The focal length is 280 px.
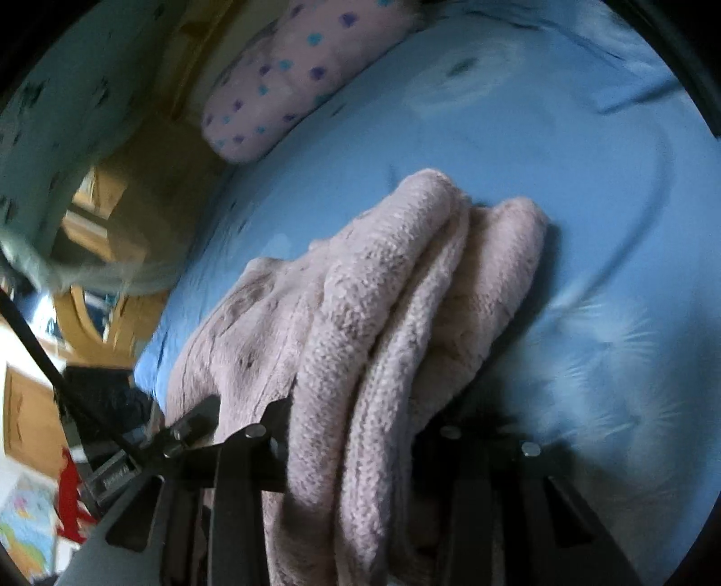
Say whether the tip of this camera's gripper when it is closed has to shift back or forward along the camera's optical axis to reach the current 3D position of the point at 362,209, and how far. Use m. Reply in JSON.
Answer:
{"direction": "forward", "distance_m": 0.111}

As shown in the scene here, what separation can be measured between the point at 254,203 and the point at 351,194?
1.442ft

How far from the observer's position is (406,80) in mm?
313

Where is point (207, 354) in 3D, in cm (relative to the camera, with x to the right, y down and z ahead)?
(-9.2, 3.0, 16.0)

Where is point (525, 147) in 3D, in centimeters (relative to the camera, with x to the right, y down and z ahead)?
(11.7, -10.7, 13.4)

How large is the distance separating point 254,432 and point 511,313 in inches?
4.01

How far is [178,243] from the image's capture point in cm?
120.4

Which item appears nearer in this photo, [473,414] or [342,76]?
[473,414]

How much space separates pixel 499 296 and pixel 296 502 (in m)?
0.10

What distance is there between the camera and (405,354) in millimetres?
76

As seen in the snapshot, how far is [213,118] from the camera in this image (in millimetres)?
745

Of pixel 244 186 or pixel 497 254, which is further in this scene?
pixel 244 186

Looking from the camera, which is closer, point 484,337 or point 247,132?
point 484,337

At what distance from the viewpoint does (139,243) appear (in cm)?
103.4

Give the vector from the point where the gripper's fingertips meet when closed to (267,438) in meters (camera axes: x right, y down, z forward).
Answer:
(-0.027, 0.005, -0.051)

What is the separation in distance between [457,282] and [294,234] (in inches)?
10.55

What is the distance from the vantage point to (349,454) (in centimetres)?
6.8

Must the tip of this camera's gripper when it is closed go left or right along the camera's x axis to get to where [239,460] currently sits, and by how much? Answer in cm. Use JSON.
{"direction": "left", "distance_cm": 3.3}

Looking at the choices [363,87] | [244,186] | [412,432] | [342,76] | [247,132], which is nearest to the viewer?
[412,432]

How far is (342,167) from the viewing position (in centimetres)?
31.8

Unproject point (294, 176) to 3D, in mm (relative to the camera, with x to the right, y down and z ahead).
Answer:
(-102, -240, 460)

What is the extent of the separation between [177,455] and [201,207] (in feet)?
5.28

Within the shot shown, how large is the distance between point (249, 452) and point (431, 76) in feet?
1.39

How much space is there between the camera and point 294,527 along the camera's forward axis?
0.06 meters

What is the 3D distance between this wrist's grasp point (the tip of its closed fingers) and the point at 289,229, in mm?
278

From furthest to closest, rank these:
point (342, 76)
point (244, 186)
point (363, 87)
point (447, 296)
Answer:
point (244, 186) > point (342, 76) > point (363, 87) > point (447, 296)

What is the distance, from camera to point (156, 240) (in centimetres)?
110.3
